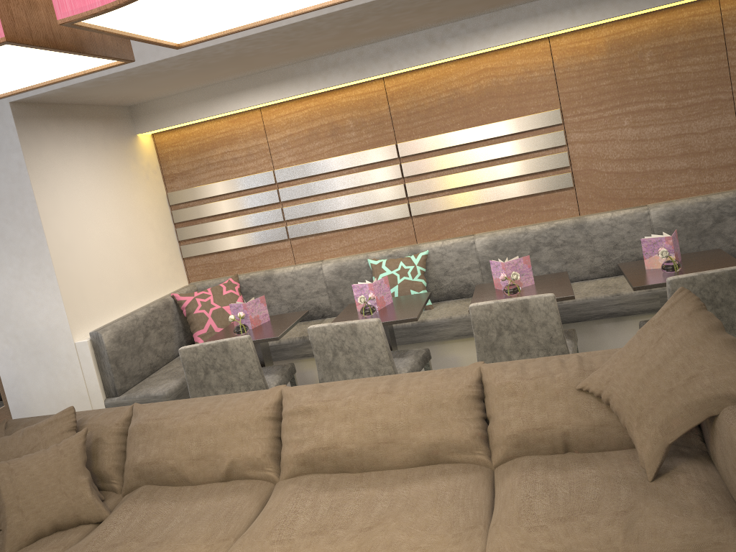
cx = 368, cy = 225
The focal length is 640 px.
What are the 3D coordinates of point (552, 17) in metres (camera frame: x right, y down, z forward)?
(1.09, -1.23, 3.75)

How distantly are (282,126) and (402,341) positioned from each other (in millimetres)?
1714

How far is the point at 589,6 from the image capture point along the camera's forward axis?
369 cm

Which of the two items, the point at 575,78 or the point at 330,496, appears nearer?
the point at 330,496

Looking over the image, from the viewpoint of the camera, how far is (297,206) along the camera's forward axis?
14.7 feet

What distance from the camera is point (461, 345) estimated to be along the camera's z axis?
12.8 feet

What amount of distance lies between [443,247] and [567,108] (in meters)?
1.17

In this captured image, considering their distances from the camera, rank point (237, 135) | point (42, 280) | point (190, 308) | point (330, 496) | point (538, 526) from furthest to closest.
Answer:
point (237, 135) → point (190, 308) → point (42, 280) → point (330, 496) → point (538, 526)

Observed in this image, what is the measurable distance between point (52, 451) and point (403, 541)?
1.43m

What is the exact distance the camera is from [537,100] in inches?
158

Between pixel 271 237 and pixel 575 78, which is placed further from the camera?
pixel 271 237

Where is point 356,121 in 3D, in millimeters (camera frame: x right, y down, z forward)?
(-80, -707, 4313)

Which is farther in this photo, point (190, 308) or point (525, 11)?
point (190, 308)

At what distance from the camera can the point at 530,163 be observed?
4074 mm

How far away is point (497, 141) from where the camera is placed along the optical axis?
411cm

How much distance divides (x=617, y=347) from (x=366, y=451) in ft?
6.74

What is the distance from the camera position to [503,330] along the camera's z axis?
2.80 m

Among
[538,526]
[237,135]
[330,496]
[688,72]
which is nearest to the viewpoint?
[538,526]

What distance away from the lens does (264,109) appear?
445cm

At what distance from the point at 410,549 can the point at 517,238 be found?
8.20 feet

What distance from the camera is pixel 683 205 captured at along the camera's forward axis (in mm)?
3757

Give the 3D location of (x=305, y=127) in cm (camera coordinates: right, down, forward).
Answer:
(-44, -68, 440)

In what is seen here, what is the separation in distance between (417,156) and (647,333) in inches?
98.2
